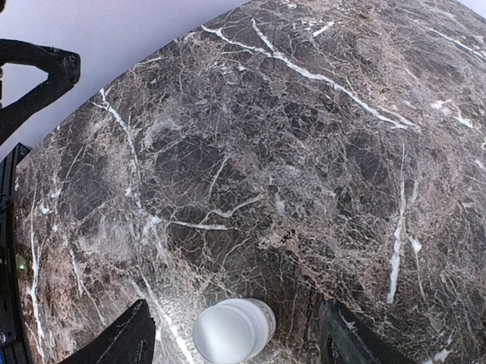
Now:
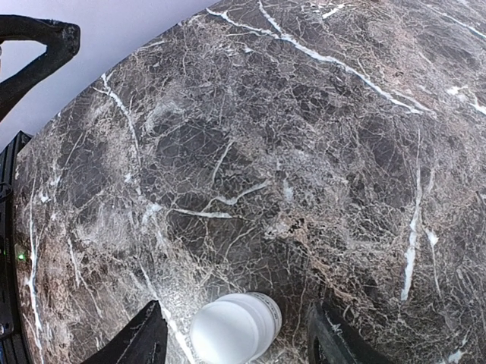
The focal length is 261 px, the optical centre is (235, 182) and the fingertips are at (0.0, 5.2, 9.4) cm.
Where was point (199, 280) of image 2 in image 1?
[198, 288]
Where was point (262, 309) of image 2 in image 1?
[257, 312]
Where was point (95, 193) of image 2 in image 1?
[96, 206]
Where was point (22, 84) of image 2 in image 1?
[25, 110]
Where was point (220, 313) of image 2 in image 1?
[219, 316]
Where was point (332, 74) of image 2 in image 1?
[322, 92]
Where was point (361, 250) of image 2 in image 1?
[349, 258]
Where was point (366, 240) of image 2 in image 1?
[353, 248]
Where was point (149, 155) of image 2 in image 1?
[148, 170]
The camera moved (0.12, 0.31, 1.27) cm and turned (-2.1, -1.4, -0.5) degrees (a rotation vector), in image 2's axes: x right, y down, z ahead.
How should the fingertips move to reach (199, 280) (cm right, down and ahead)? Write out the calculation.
In image 1: (198, 288)
Lens distortion: small
Corrected for the turn = (198, 288) rotated by (2.1, 1.4, 0.5) degrees = (204, 276)
Shift in x = 204 - 199 = 5 px, too small to triangulate
Depth by eye ≈ 15.8 cm
Right of the camera ≈ -2.3 cm
Down from the camera ≈ 6.3 cm
Offset = (right, down, depth) - fingertips = (-2.3, 6.3, 15.8) - (0.0, 5.2, 9.4) = (-2.3, 1.1, 6.4) cm
If I closed now, would that point be between the fingertips? no
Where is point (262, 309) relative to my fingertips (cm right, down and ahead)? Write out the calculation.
In image 1: (257, 312)
Lens distortion: too large to triangulate
Depth by eye ≈ 10.4 cm
Right of the camera ≈ 1.1 cm
Down from the camera ≈ 5.5 cm
Offset = (right, down, depth) - fingertips = (1.1, 5.5, 10.4) - (0.0, 5.2, 9.4) = (1.1, 0.3, 1.0) cm
If I closed now, would that point be between the fingertips? maybe
